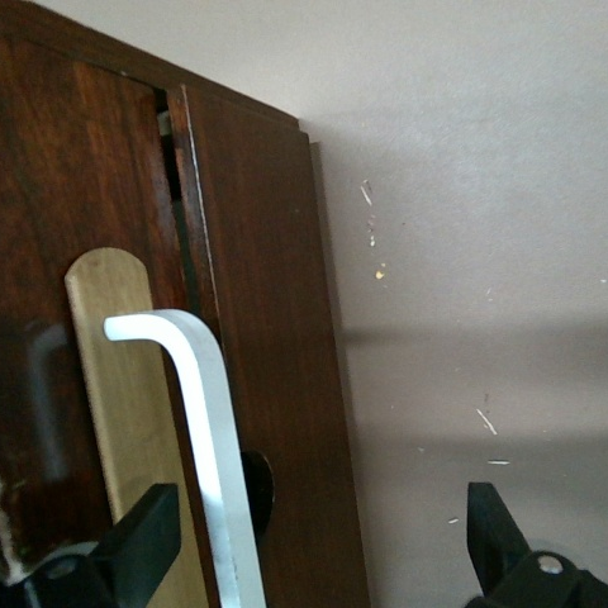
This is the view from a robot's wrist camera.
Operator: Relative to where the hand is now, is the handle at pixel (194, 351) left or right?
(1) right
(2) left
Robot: 2
